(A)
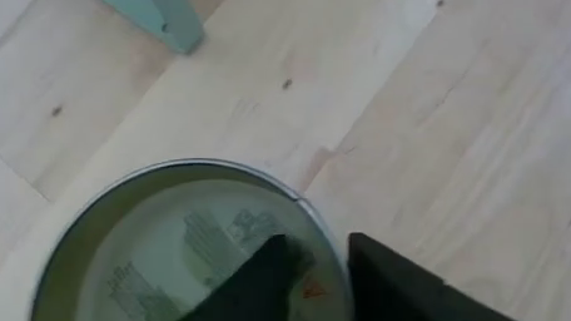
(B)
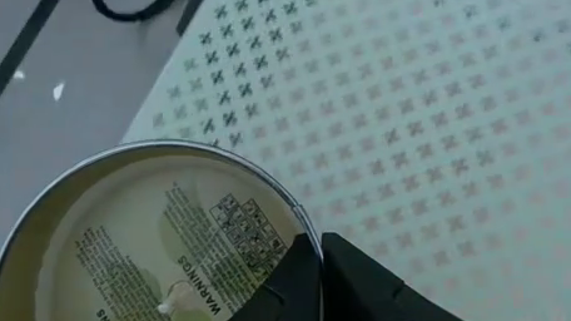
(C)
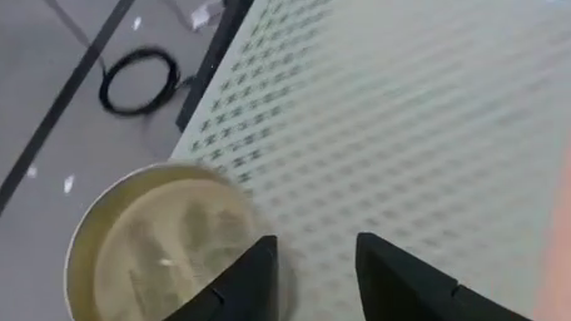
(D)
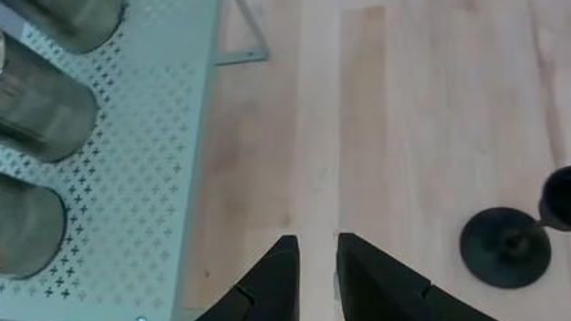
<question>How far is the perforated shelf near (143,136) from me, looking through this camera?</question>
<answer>From where the picture was taken, the perforated shelf near (143,136) is about 32cm away.</answer>
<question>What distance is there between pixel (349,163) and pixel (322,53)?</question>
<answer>As the crow flies, pixel (349,163) to pixel (322,53) is 14cm.</answer>
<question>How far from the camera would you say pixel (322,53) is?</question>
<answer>From where the picture was taken, pixel (322,53) is about 47cm away.</answer>
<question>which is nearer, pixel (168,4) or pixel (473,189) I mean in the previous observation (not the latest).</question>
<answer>Of pixel (473,189) and pixel (168,4), the one nearer the lens is pixel (473,189).</answer>
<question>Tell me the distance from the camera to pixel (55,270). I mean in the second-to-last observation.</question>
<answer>The distance between the lens and pixel (55,270) is 123cm.</answer>
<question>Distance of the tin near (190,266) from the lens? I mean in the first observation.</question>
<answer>The picture puts the tin near (190,266) at a depth of 11cm.</answer>
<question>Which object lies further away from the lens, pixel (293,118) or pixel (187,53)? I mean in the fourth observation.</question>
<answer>Between pixel (293,118) and pixel (187,53), the more distant from the lens is pixel (293,118).</answer>
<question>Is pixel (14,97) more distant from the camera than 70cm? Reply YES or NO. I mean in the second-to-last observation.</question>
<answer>YES</answer>
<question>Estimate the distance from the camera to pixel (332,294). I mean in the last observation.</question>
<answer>Pixel (332,294) sits 37cm from the camera.</answer>
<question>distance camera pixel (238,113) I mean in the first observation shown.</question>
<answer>The distance from the camera to pixel (238,113) comes out to 20cm.</answer>
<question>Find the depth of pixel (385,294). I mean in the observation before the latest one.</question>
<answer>The z-distance from the camera to pixel (385,294) is 8cm.</answer>
